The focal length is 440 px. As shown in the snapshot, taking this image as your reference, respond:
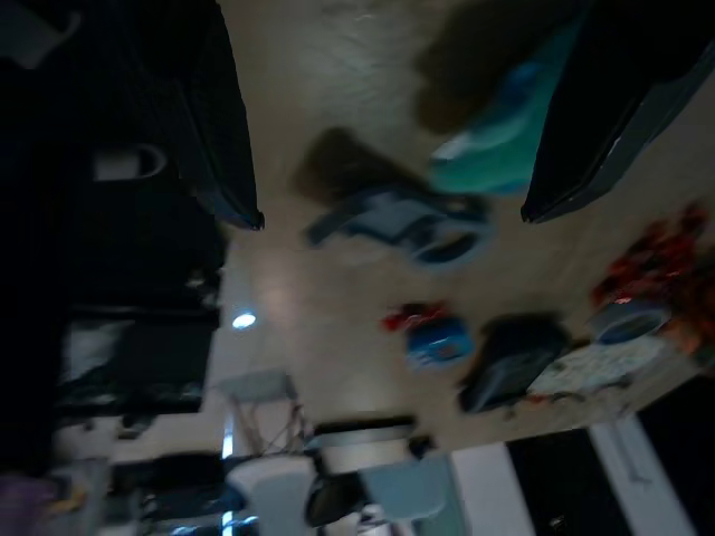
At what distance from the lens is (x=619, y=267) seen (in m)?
0.404

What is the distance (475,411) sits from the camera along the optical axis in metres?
0.595

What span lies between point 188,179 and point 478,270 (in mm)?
320

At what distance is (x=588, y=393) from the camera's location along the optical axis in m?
0.747

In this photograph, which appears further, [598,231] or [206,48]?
[598,231]

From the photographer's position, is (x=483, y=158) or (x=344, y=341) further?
(x=344, y=341)

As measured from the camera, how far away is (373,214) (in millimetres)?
264

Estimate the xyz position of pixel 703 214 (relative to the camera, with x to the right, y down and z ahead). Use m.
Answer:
(0.286, -0.051, 0.354)

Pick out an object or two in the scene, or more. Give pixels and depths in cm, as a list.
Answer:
- carabiner (413, 218): 27.7 cm
- plush (504, 134): 19.2 cm

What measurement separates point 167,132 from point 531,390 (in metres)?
0.650

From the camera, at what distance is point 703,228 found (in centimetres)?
37.0

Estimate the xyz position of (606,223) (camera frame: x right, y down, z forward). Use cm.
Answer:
(19.7, -4.2, 34.1)

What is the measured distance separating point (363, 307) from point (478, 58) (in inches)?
9.25

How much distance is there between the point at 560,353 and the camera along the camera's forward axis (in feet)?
1.564

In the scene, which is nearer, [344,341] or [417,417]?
[344,341]

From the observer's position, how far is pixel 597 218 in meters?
0.333

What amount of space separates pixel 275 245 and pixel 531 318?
304 mm

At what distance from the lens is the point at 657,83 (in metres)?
0.064
